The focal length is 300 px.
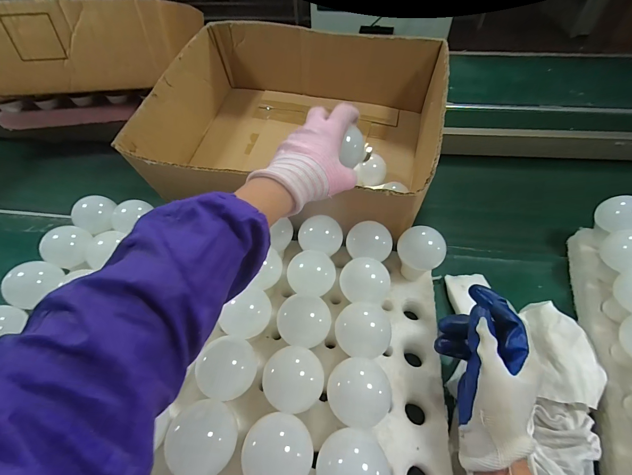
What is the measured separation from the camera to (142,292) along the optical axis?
0.187 metres

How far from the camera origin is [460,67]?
94.4cm

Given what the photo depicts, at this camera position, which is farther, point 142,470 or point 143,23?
point 143,23

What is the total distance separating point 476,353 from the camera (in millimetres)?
278

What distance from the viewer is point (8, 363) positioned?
0.154 m

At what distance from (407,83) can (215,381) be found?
2.003ft

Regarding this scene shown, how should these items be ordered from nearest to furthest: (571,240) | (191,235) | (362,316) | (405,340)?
(191,235), (362,316), (405,340), (571,240)

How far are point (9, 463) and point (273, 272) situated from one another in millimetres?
275

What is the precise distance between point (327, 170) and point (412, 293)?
228 millimetres

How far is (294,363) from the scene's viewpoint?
30.4cm

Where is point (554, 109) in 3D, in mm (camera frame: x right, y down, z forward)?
(606, -323, 764)

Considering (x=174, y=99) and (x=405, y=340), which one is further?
(x=174, y=99)

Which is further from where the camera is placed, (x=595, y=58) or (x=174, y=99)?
(x=595, y=58)

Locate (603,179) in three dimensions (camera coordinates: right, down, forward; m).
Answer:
(0.595, -0.121, 0.625)

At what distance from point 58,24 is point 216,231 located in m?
0.608

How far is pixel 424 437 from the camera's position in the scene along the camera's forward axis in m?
0.315

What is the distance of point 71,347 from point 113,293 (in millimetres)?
33

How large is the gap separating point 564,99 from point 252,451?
3.546 feet

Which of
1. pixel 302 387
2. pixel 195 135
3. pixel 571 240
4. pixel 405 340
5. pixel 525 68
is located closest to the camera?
pixel 302 387

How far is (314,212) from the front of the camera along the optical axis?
1.460ft

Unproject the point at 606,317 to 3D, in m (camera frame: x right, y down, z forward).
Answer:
(0.376, 0.104, 0.390)

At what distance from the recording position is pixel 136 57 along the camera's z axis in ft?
1.886

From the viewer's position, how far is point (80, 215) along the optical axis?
447 mm
